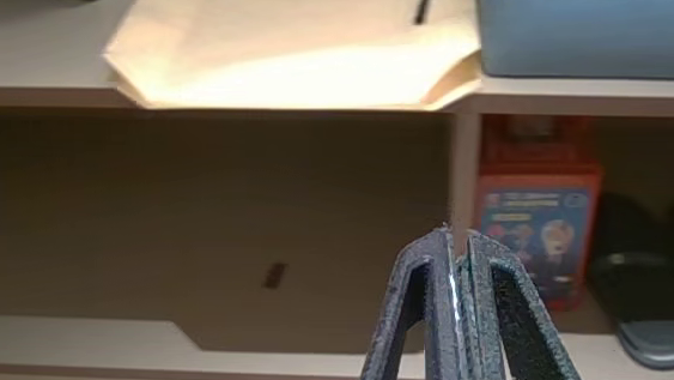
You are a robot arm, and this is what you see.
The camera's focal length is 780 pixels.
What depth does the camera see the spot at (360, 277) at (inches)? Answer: about 37.6 inches
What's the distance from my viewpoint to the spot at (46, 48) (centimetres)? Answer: about 70.8 centimetres
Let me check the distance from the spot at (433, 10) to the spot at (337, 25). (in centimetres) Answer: about 8.7 centimetres
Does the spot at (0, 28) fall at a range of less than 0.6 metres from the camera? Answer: no
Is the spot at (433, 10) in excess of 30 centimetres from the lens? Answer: yes
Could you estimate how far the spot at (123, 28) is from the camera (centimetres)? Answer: about 66.8 centimetres
